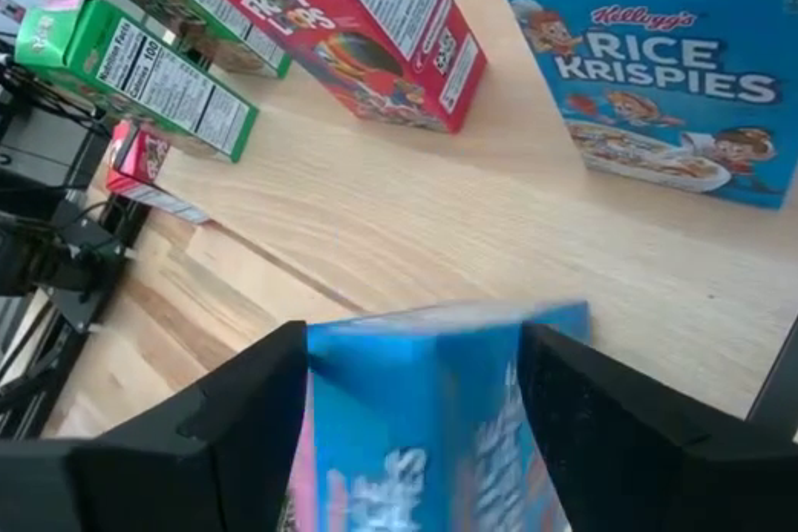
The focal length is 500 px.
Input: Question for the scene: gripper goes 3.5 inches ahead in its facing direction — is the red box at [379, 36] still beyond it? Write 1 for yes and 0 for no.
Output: 1
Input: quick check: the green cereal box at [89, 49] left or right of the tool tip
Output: left
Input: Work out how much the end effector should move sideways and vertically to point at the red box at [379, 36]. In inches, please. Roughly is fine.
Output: left: 0 / up: 3
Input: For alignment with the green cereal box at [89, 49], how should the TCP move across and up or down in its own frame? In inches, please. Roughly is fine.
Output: left: 6 / up: 3
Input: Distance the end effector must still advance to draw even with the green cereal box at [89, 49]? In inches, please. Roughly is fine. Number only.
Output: 7
